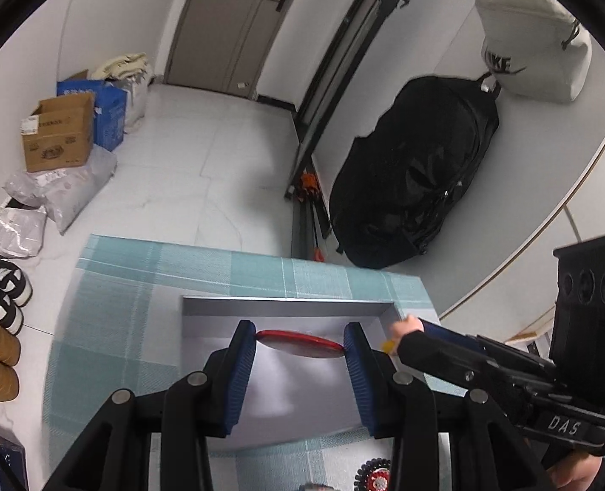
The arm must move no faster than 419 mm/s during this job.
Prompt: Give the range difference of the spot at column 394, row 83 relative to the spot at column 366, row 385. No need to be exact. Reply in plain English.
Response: Depth difference is 67cm.

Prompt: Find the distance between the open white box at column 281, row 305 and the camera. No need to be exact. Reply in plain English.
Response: Roughly 18cm from the viewpoint.

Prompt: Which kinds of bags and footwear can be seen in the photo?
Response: Backpack, white bag, plastic bags, shoes

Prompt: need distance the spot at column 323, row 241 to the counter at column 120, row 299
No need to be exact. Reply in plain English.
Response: Somewhere around 85cm.

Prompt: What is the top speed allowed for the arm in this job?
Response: The top speed allowed for the arm is 419 mm/s.

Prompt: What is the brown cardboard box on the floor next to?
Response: The brown cardboard box is next to a blue box.

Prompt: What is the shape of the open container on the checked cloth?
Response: Rectangular

